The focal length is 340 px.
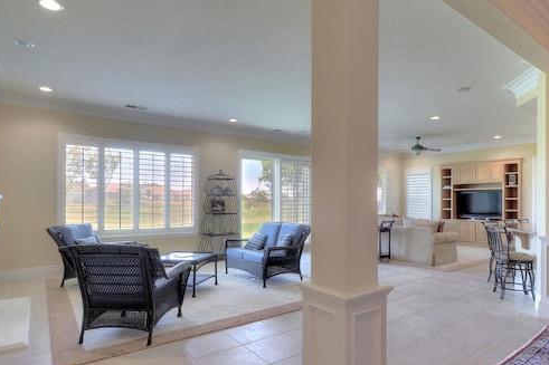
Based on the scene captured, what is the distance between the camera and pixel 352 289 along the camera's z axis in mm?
1485

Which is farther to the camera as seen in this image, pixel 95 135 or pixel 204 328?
pixel 95 135

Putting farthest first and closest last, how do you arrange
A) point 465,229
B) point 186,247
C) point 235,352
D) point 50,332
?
point 465,229, point 186,247, point 50,332, point 235,352

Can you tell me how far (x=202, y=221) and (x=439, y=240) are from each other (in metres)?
4.84

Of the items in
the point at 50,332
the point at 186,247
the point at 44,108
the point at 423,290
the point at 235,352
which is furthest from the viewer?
the point at 186,247

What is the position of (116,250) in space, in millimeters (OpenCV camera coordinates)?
(-1339, 592, 2998)

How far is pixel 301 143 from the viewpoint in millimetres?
8829

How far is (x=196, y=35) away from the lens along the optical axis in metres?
3.51

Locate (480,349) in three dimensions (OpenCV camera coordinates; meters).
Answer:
(1.78, 1.45, 2.74)

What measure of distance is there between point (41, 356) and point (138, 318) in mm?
743

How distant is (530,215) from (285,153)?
642cm

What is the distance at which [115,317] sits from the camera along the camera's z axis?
3254 mm

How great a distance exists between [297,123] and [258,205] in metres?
2.19

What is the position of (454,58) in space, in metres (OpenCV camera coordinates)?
(2.03, -1.39, 3.77)

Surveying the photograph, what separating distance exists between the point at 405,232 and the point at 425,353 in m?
4.41

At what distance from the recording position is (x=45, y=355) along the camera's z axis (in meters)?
2.89

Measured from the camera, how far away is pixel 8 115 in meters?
5.71

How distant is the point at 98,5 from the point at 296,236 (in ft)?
12.3

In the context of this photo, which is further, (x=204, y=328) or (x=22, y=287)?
(x=22, y=287)

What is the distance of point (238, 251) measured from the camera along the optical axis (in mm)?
5586

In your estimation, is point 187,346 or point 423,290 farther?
point 423,290

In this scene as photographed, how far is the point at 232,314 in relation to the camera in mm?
3784

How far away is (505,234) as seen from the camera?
440 cm
